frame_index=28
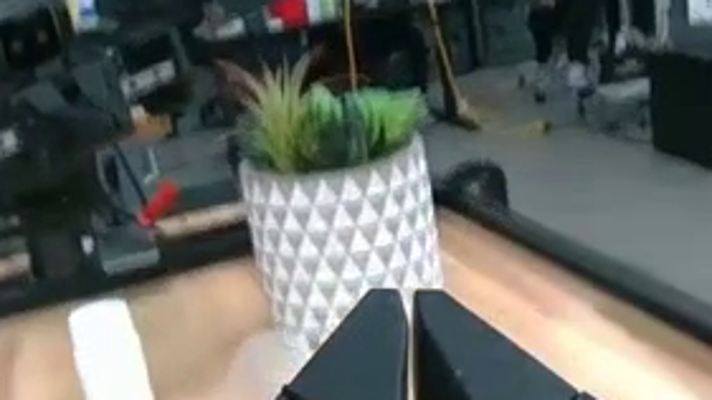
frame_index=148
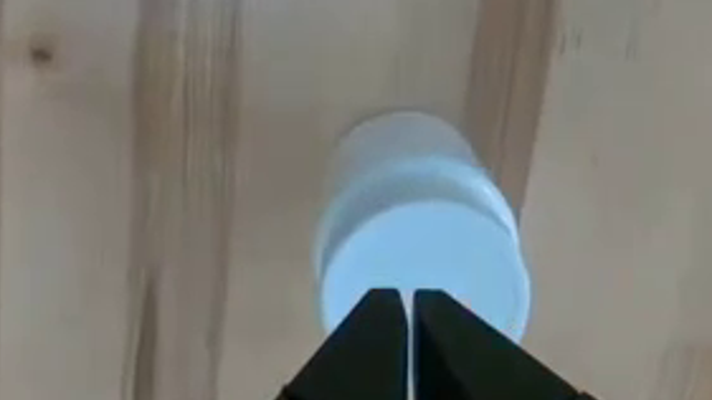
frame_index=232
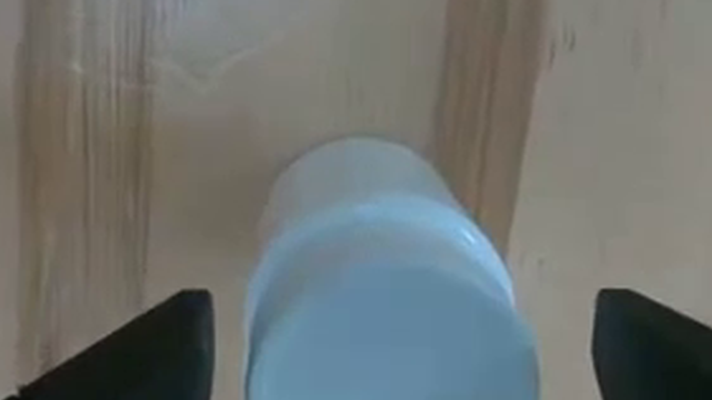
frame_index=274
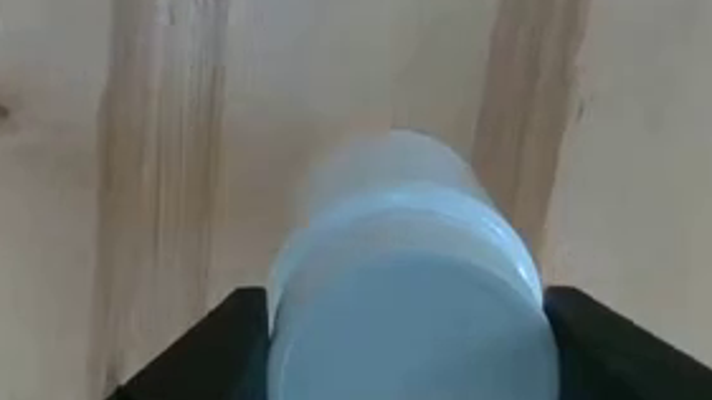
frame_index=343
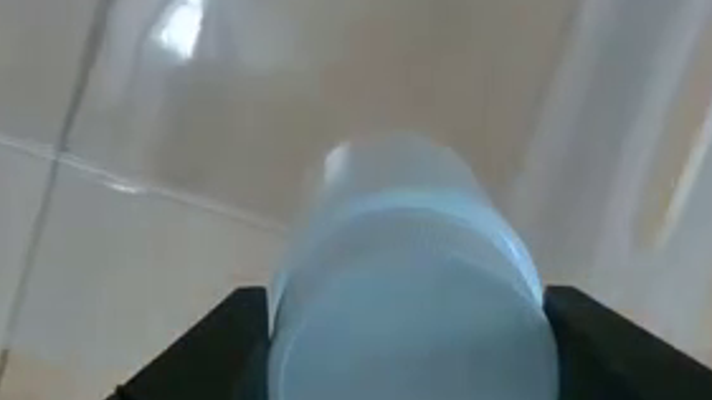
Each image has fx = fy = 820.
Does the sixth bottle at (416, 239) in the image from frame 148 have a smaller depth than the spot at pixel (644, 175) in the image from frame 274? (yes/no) Yes.
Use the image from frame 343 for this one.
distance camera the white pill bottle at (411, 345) 98 mm.
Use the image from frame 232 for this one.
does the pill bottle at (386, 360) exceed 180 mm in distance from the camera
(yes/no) No.
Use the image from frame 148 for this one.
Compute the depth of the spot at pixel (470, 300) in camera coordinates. 136 mm.
